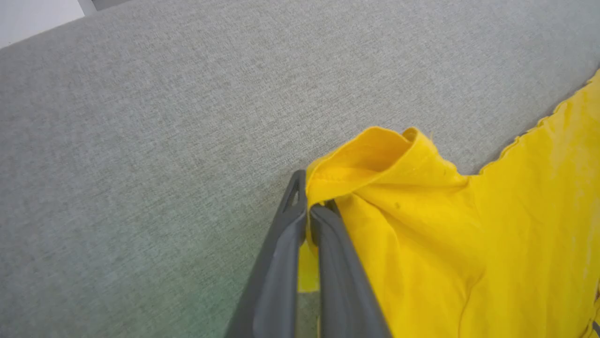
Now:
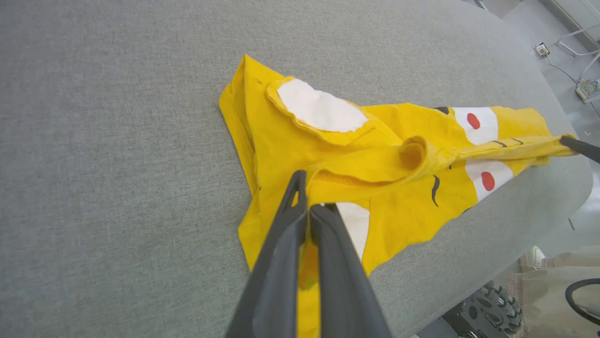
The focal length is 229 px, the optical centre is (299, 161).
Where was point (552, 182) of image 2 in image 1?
out of view
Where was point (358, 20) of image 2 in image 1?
[424, 110]
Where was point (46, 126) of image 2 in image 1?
out of view
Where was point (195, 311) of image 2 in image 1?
out of view
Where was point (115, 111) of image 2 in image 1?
out of view
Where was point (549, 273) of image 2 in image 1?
out of view
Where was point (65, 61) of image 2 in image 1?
out of view
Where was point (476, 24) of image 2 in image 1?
out of view
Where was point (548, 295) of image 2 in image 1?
out of view
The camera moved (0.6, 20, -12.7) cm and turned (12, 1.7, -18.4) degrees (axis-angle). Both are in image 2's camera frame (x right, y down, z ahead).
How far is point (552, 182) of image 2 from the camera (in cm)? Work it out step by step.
Match in image 1: out of view, so can't triangulate
Depth by eye ≈ 34.0 cm
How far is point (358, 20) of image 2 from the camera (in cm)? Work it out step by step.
Match in image 1: (424, 110)
Lens distortion: small
Without the rotation = (424, 110) rotated by (-12, -1.7, 18.4) degrees = (417, 198)
Parallax in y = 198 - 20 = 178 px
Pixels from centre = 198 - 161 = 37 px
Depth = (focal length × move down - pixels from centre × move ahead) / parallax = (229 × 20 - 37 × (-12.7)) / 178 = (4580 - (-469.9)) / 178 = 5049.9 / 178 = 28.4 cm
